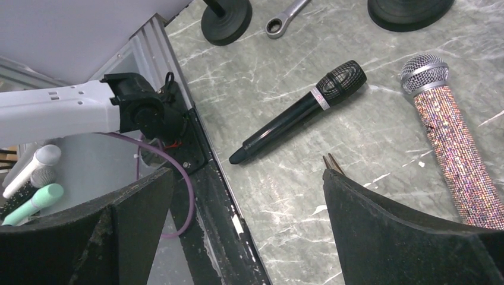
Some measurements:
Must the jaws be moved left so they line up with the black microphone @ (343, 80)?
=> nope
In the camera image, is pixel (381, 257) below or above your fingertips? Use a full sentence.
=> Pixel (381, 257) appears below the fingertips in the camera image.
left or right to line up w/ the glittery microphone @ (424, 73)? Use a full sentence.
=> Measured against the claw, the glittery microphone @ (424, 73) lies right.
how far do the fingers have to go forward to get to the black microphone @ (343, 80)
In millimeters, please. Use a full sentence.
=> Only counting the approach direction, the black microphone @ (343, 80) is forward of the fingertip plane by 204 millimeters.
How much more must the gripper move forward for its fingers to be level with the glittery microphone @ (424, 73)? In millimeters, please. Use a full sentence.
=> The gripper's remaining advance to be level with the glittery microphone @ (424, 73) is 169 millimeters.
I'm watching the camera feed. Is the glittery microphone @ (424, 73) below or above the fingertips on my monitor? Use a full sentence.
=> In the frame, the glittery microphone @ (424, 73) is above the fingertips.
